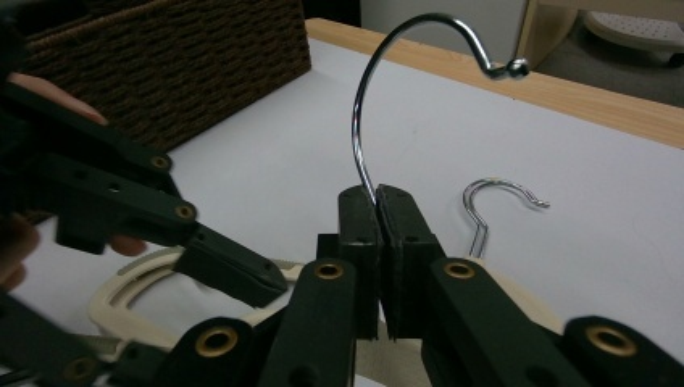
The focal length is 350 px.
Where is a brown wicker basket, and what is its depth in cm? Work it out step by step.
Location: (170, 62)
Edges: (34, 74), (299, 74)
Span in the image = 299 - 34 = 265 px
Physical span ≈ 24.1 cm
Depth = focal length × physical span / span in the image = 350 × 24.1 / 265 = 31.8 cm
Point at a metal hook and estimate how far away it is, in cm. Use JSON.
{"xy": [487, 181], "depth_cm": 26.9}
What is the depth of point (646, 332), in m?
0.183
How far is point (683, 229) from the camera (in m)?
0.220
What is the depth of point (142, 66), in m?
0.295
